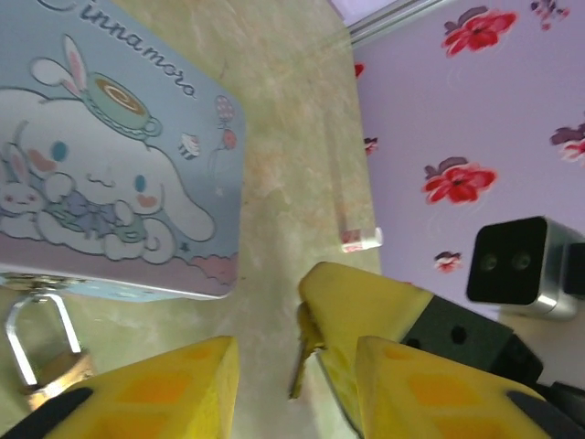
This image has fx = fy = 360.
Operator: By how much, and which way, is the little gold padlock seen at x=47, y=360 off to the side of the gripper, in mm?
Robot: 128 mm left.
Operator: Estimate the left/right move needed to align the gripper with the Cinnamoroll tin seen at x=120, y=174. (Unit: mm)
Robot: 77 mm left.
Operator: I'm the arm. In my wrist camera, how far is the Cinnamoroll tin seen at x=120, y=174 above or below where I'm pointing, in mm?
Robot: 14 mm up.
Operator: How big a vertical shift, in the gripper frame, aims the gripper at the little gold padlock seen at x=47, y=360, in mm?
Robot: 80 mm down.
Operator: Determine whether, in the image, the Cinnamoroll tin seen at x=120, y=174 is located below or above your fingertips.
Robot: Above.
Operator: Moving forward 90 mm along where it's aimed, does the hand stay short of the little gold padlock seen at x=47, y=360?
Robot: No.
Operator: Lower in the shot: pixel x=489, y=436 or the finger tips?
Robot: Pixel x=489, y=436.
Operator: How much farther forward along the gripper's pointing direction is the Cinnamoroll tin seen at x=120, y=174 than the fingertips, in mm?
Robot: Roughly 75 mm.
